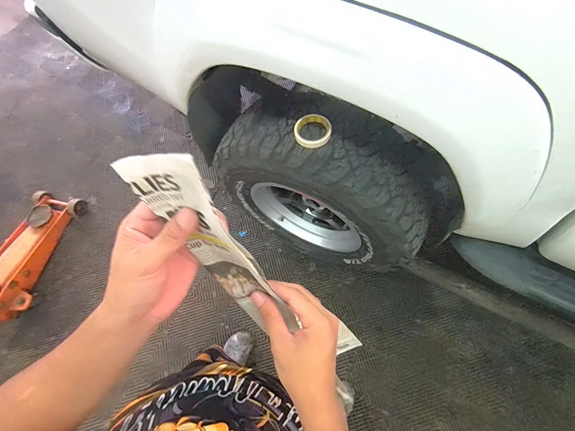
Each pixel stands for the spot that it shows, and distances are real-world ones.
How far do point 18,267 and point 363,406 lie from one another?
164.0 centimetres

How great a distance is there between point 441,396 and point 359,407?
0.32 meters

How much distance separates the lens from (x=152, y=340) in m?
1.25

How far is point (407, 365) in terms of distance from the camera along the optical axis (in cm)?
116.3

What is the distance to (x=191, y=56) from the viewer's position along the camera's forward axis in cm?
64.5

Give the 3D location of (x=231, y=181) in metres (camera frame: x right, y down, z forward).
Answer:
(-0.200, -0.123, 1.013)

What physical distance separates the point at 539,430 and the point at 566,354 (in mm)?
309

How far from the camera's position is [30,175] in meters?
1.75

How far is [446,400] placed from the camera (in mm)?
1090

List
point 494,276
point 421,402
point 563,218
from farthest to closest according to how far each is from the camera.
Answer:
point 421,402
point 494,276
point 563,218

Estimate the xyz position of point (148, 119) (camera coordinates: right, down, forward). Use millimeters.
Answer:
(-905, -622, 1840)

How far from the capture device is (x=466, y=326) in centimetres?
123.8

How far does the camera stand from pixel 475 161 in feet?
1.66

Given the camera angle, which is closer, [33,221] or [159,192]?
[159,192]

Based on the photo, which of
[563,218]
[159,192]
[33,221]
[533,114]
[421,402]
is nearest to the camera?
[159,192]

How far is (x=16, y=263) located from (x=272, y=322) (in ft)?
5.25

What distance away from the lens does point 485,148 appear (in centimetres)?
49.1

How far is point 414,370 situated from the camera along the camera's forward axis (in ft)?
3.77

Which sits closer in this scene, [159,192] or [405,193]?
[159,192]

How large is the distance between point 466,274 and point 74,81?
261.2 centimetres

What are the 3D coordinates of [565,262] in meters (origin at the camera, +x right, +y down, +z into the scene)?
(0.729, 0.122, 0.743)

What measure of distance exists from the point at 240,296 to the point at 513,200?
1.878 ft

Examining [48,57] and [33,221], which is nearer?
[33,221]
